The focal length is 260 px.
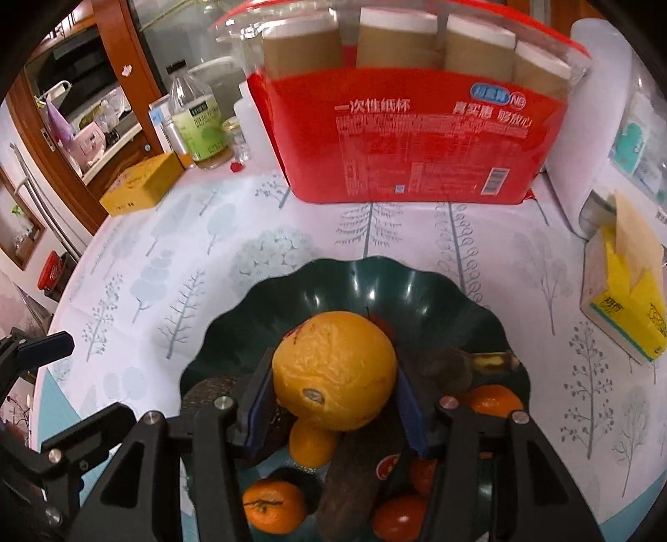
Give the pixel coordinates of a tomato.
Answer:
(398, 519)

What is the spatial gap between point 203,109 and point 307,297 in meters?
0.324

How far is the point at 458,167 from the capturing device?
0.194m

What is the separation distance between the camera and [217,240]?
257 millimetres

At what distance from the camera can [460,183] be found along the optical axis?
0.694ft

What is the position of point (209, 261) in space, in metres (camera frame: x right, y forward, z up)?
(-0.130, 0.242, 0.026)

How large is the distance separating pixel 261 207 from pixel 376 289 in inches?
6.86

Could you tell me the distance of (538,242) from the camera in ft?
0.666

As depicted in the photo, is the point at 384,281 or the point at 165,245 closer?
the point at 384,281

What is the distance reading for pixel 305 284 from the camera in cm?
18.7

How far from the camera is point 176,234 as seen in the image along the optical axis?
278 mm

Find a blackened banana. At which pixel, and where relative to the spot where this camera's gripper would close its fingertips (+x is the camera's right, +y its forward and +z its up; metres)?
[471,367], offset (0.068, -0.019, -0.004)

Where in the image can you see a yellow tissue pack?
(625,300)

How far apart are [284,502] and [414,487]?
76 millimetres

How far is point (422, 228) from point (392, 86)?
0.134 m

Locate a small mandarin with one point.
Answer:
(273, 505)

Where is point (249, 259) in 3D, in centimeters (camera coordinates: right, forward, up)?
(-8.2, 23.6, 2.7)

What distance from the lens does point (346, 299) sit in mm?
184

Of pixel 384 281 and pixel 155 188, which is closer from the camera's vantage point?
pixel 384 281

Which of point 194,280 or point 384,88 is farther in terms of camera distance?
point 194,280

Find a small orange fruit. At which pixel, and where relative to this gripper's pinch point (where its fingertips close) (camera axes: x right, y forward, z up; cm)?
(311, 444), offset (-1.4, -1.0, -4.9)

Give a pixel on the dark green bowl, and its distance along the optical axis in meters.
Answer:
(375, 284), 0.181 meters

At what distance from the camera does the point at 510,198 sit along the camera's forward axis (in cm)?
22.1
